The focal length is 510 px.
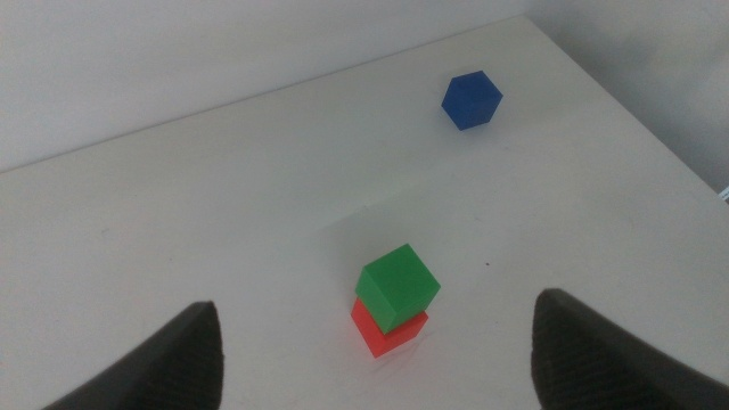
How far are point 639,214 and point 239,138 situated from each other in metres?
0.519

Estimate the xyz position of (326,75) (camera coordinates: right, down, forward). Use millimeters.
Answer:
(-63, -189, 737)

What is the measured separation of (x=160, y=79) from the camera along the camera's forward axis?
0.569 m

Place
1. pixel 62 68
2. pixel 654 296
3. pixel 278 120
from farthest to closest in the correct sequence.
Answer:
1. pixel 278 120
2. pixel 654 296
3. pixel 62 68

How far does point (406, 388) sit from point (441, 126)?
14.46 inches

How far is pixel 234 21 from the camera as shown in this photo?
55.9 centimetres

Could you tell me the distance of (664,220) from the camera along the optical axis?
2.157 feet

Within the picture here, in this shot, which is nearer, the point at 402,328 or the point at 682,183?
the point at 402,328

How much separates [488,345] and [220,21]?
1.448 ft

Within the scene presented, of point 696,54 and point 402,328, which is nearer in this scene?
point 402,328

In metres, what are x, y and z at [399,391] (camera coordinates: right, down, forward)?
(0.028, 0.176, 0.494)

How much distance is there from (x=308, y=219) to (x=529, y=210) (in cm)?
27.5

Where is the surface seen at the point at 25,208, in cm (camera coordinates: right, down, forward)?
(-37.6, 0.1, 56.5)

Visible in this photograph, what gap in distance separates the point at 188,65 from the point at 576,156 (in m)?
0.511

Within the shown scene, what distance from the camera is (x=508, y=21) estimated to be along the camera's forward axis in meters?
0.876

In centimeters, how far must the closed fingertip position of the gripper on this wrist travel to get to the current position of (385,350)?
39.8

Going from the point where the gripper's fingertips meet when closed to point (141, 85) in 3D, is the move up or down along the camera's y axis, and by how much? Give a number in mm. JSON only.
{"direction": "up", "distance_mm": 161}

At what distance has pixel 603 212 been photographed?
25.80 inches

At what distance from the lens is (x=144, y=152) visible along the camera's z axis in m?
0.631

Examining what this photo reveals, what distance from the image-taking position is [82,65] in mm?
510

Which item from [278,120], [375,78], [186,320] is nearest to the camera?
[186,320]

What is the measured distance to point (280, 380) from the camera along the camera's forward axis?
48.9 cm

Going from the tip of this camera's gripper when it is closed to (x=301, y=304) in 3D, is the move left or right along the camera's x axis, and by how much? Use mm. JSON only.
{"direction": "left", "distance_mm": 76}

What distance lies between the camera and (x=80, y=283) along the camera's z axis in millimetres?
525

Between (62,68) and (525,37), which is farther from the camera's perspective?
(525,37)

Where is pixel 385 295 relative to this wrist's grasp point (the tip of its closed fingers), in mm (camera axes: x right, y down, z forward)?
(9, 43, 298)

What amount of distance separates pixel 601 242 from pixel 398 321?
320 mm
